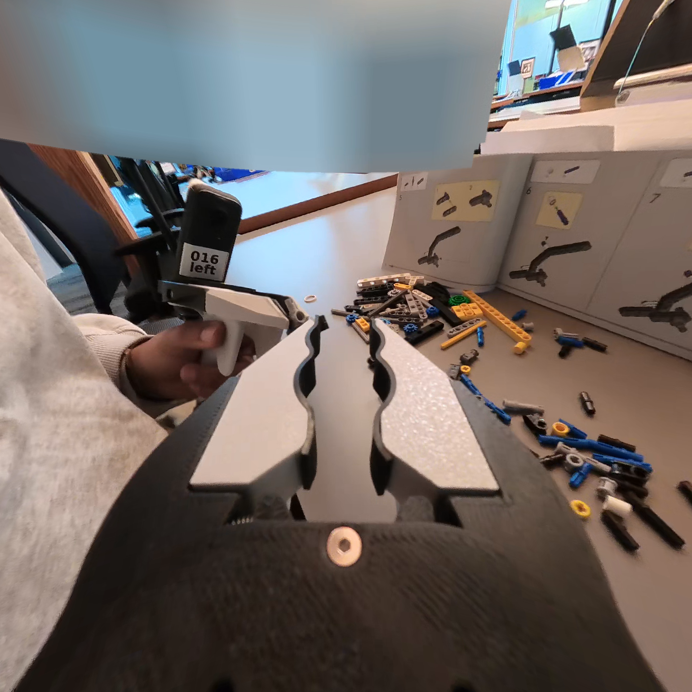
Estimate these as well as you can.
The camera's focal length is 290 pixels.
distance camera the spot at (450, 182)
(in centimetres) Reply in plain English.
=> It's roughly 31.0cm from the lens.
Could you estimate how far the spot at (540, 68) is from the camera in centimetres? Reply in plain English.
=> Close to 406.2cm.
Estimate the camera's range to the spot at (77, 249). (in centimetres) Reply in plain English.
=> That's 85.0cm.
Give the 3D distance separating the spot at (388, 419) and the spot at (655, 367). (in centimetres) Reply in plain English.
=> That's roughly 24.5cm.
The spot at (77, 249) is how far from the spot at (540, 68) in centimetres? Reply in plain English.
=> That's roughly 596.3cm.
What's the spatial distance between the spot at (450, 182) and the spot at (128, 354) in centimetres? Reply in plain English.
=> My estimate is 35.5cm.
